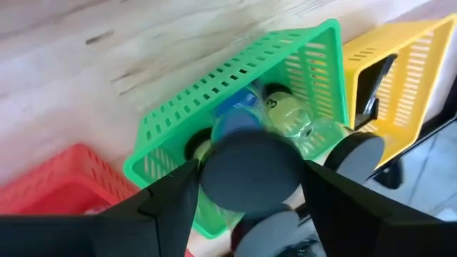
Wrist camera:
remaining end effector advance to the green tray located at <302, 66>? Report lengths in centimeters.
About 9.3 cm

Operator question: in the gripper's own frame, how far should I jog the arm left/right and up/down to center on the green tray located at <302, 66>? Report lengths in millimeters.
Right 48 mm, then up 38 mm

